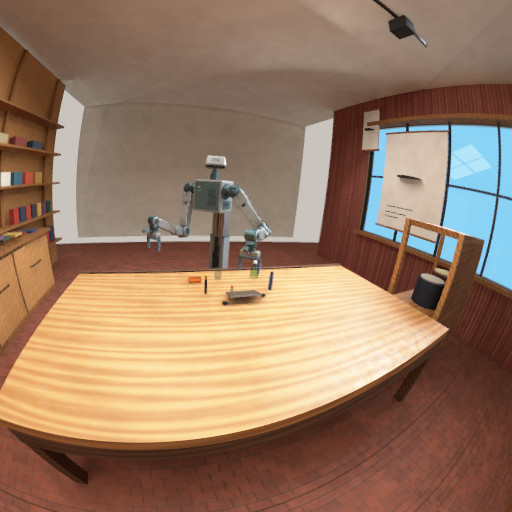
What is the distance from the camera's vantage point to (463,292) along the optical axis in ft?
5.02

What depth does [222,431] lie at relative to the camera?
510 millimetres

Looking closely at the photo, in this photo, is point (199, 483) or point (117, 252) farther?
point (117, 252)

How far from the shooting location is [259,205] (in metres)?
6.22

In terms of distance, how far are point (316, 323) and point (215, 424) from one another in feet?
2.55

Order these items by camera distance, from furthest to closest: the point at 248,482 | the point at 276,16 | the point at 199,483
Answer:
the point at 276,16, the point at 248,482, the point at 199,483

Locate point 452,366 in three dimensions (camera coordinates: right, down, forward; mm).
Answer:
(2138, 1202, 1515)

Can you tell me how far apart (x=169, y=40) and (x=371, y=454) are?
477.6cm

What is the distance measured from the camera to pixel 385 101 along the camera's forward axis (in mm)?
2870

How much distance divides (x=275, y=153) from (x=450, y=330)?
584.7 cm

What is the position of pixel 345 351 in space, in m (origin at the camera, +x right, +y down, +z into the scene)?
(0.421, 0.450, 0.919)

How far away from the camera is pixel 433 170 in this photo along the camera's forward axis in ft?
7.57

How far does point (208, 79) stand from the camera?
3250 millimetres

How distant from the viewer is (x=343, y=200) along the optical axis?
4.31 meters

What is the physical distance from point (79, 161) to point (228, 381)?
624.4cm

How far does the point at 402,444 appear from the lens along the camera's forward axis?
2.864 ft

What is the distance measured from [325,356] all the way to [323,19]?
10.327 feet

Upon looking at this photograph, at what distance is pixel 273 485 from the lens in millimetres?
728

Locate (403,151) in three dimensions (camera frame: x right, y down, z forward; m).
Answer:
(2.383, -1.689, 2.748)

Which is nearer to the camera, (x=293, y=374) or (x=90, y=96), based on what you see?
(x=293, y=374)

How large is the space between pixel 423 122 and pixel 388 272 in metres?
2.60

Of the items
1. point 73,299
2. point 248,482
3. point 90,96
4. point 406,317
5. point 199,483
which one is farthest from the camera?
point 90,96

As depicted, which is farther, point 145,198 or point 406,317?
point 145,198
